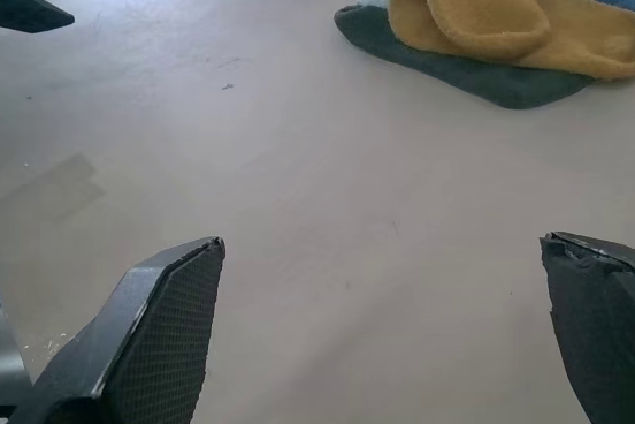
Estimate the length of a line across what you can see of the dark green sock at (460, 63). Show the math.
Real span ≈ 15.8 cm
Endpoints: (336, 22), (563, 97)
Apparent span = √((563 - 336)² + (97 - 22)²) = 239 px
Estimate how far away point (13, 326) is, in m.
0.198
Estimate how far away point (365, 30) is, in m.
0.311
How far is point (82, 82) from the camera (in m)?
0.331
